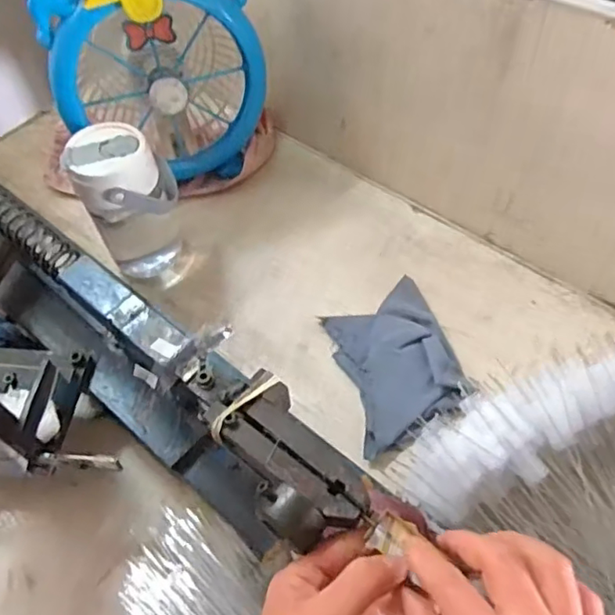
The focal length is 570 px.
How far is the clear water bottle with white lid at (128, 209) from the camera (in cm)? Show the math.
Edge pixels: (91, 124), (170, 264)
Real size: about 16.9 cm
Size in pixels = sqrt((170 - 91)^2 + (264 - 124)^2) = 161 px
Distance = focal length * real size / size in pixels = 570 * 16.9 / 161 = 59.8 cm
